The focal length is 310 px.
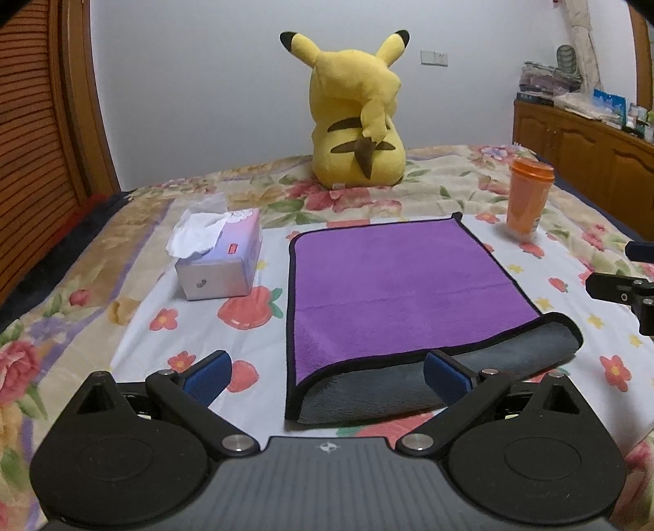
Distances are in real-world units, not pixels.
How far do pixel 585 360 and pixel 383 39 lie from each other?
67.81 inches

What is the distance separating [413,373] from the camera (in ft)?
0.759

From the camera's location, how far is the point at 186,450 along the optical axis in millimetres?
52

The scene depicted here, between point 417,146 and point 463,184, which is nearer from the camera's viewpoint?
point 463,184

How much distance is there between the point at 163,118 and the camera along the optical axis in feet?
4.411

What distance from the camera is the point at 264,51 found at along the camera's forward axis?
1.222 metres

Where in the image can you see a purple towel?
[401, 282]

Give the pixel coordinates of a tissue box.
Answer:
(221, 262)

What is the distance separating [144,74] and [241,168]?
111.5 cm

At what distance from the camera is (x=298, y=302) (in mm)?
350

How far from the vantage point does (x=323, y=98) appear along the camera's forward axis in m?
0.626

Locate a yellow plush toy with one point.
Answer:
(356, 123)

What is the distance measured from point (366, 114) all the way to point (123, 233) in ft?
1.962

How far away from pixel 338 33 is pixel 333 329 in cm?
162.9

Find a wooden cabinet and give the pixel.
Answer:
[585,147]

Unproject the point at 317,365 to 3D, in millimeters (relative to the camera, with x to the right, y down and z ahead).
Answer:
(-12, 76, 275)

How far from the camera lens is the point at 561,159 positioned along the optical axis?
3.948ft

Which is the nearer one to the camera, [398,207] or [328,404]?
[328,404]

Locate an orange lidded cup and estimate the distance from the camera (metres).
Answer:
(527, 196), 0.397 metres

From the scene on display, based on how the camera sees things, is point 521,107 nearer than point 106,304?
No

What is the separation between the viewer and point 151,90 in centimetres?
122.6

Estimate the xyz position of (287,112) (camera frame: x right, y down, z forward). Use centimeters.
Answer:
(-23.2, -92.2, 144.7)
